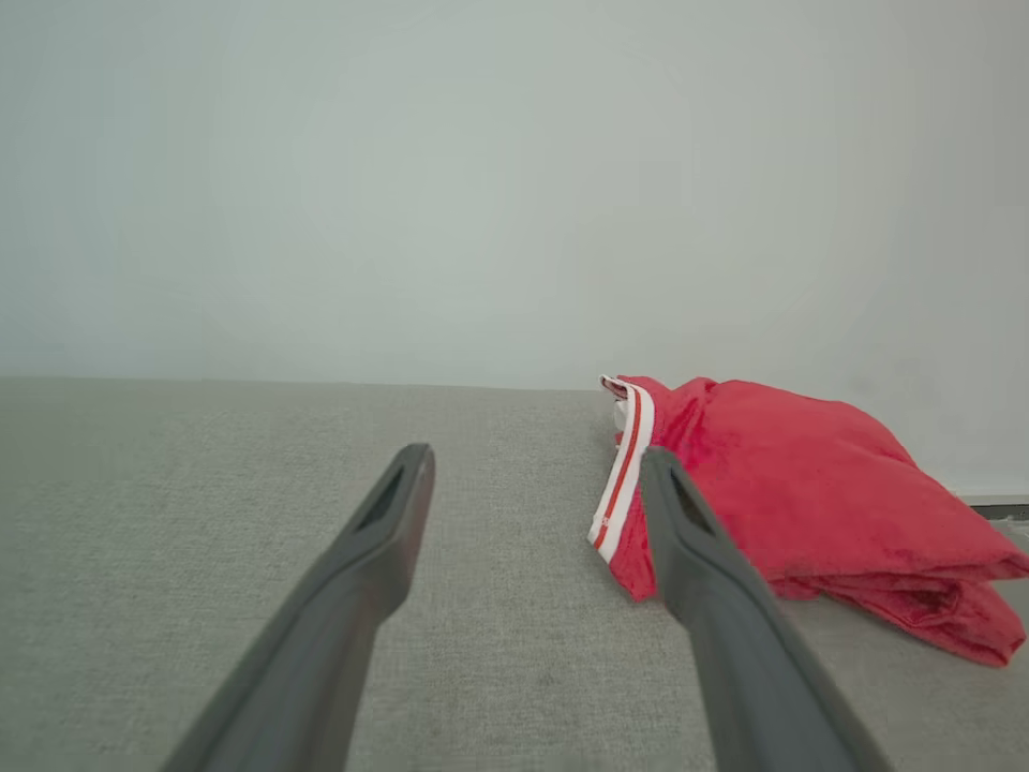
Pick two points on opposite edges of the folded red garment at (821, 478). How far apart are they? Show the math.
Actual span: about 12.2 cm
Edge pixels: (799, 600), (835, 401)
Span in pixels = sqrt((835 - 799)^2 + (600 - 401)^2) = 202 px
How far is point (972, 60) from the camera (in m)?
0.605
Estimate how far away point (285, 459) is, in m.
0.346
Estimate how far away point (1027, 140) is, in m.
0.663
